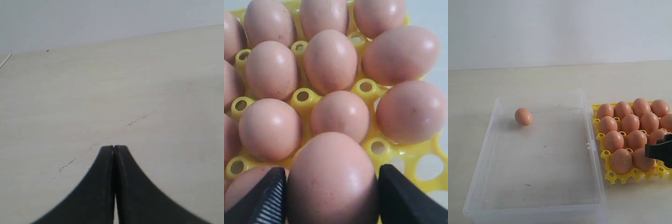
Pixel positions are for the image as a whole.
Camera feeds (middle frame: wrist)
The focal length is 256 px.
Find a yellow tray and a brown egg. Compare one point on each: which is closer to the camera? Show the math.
Yellow tray: pixel (306, 98), depth ~ 19.1 cm
Brown egg: pixel (332, 187), depth ~ 9.3 cm
Depths: 9.3 < 19.1
Closer to the camera: brown egg
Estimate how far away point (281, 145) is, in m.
0.163
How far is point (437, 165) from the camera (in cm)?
20.9
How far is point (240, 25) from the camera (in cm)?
22.5
